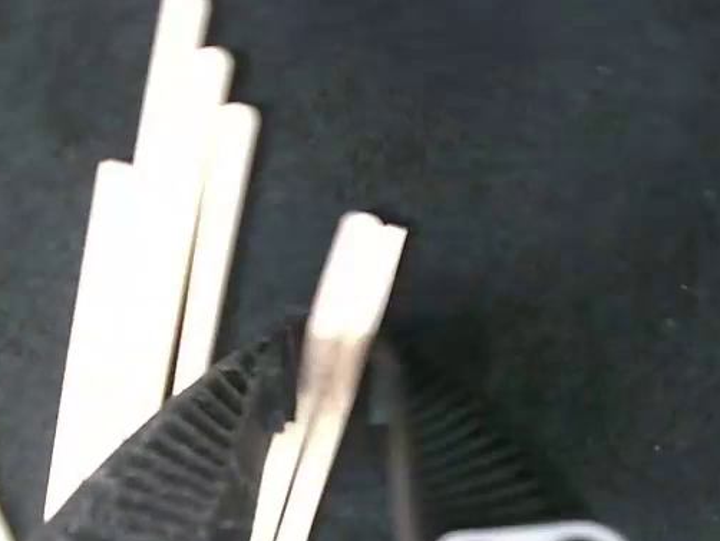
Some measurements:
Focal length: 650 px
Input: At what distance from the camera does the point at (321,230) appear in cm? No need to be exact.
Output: 12 centimetres
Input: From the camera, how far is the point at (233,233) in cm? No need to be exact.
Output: 12 centimetres
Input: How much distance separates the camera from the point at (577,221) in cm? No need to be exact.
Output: 12 centimetres
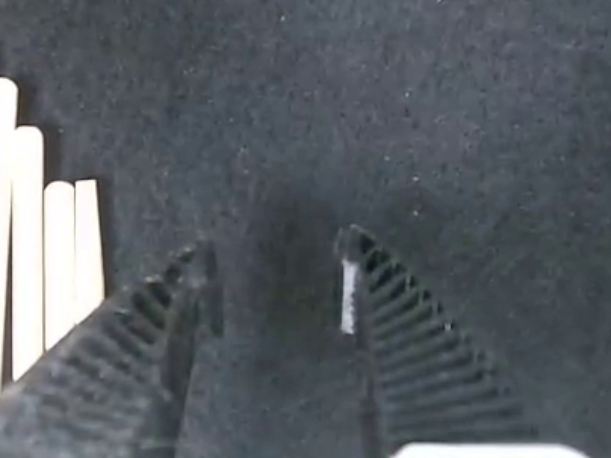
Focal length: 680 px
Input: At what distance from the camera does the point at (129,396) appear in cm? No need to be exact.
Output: 9 centimetres
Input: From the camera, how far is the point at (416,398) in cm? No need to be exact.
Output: 10 centimetres
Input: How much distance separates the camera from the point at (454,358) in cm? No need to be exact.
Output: 10 centimetres
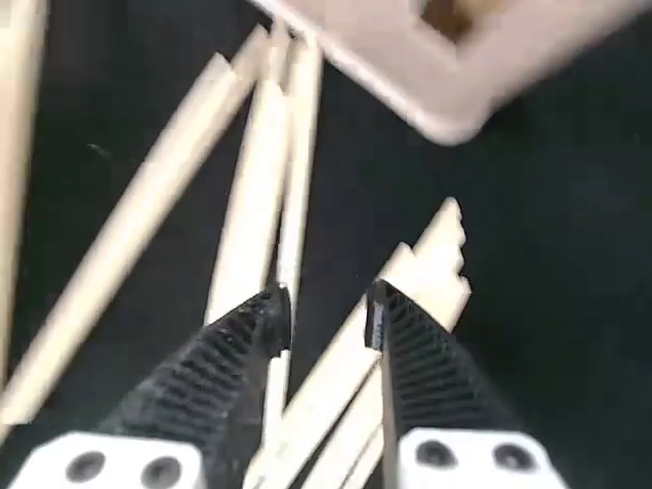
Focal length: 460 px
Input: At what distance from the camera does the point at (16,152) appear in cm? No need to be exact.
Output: 20 centimetres
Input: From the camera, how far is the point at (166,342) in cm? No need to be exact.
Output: 20 centimetres
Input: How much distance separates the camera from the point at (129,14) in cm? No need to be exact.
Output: 21 centimetres
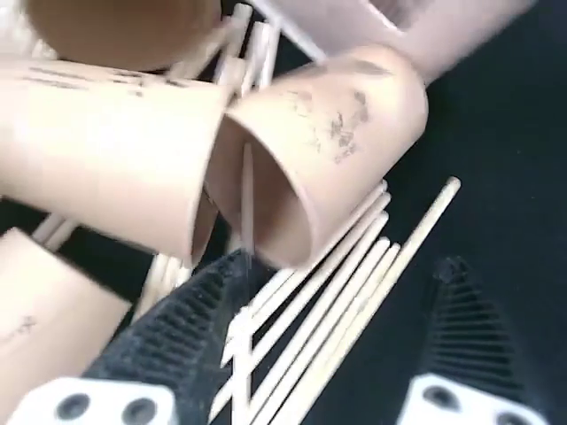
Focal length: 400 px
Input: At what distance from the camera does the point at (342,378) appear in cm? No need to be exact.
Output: 20 centimetres
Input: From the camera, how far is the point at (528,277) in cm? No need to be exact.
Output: 23 centimetres
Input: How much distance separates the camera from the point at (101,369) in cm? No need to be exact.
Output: 8 centimetres
